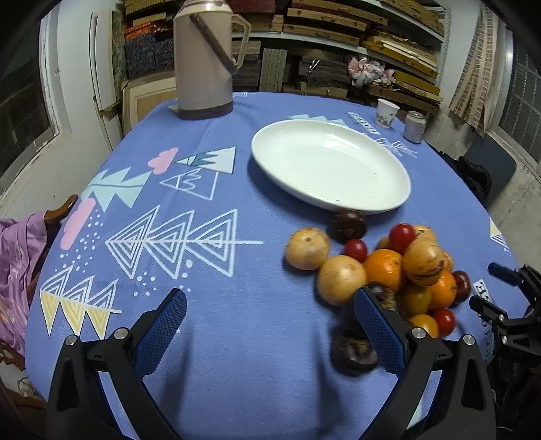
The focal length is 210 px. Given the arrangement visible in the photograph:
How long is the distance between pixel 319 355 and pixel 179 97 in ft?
1.947

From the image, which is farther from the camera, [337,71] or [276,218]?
[337,71]

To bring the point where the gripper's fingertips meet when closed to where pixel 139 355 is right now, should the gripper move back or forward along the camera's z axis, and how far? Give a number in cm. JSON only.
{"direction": "back", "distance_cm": 7.4}

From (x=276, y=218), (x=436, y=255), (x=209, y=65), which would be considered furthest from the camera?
(x=209, y=65)

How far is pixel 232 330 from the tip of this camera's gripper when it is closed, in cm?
6.2

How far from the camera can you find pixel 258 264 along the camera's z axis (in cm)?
20.0

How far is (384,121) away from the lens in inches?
20.18

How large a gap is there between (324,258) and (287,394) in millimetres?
122

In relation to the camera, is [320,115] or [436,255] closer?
[436,255]

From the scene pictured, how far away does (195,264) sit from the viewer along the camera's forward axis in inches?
7.64

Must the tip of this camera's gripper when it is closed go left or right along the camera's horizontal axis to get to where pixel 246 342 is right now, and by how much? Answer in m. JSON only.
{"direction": "left", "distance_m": 0.020}

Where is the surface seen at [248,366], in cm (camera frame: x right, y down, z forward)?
(-1.8, 10.6, 13.7)

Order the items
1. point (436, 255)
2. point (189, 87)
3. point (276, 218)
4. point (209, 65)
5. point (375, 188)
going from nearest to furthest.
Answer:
1. point (436, 255)
2. point (276, 218)
3. point (375, 188)
4. point (209, 65)
5. point (189, 87)

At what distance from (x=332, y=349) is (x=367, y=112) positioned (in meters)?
0.761

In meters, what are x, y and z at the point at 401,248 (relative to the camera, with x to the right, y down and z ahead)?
(0.126, 0.018, 0.173)

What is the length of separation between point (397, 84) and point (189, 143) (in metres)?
1.544

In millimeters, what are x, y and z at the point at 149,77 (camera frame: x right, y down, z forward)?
(-837, -1051, 947)

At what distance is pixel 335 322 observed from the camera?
0.165 meters

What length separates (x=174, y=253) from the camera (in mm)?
200

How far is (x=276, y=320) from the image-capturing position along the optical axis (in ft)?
0.541

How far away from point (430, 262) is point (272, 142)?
11.56 inches

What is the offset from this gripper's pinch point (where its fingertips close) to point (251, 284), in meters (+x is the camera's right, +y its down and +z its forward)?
(-0.018, 0.015, 0.055)

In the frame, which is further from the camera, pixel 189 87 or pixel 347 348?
pixel 189 87

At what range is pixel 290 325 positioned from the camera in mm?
162

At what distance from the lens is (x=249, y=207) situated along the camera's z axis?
0.251 m

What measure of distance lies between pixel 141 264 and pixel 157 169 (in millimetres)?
185

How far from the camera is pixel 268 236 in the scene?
223 millimetres
